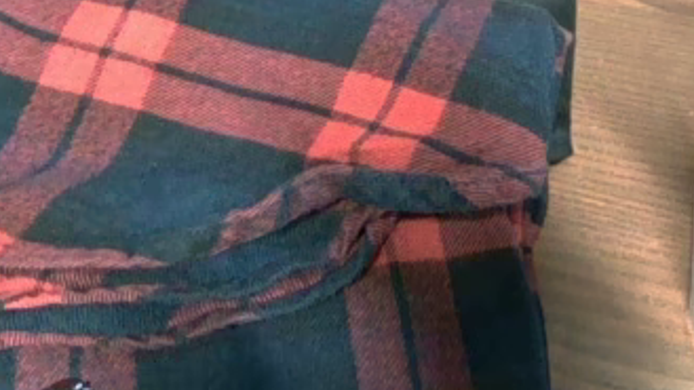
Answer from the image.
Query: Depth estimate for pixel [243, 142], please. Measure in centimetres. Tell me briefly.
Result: From the viewpoint of this photo, pixel [243, 142] is 18.8 centimetres away.
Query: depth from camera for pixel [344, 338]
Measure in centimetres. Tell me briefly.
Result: In camera coordinates, pixel [344, 338] has a depth of 17.0 centimetres.
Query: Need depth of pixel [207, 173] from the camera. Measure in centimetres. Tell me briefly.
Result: The distance from the camera to pixel [207, 173] is 18.6 centimetres.
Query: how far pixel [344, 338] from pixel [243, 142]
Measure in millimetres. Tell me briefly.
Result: As the crow flies, pixel [344, 338] to pixel [243, 142] is 59 millimetres.
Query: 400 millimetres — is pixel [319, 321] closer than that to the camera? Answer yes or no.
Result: Yes
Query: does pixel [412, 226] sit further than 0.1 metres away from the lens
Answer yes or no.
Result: Yes
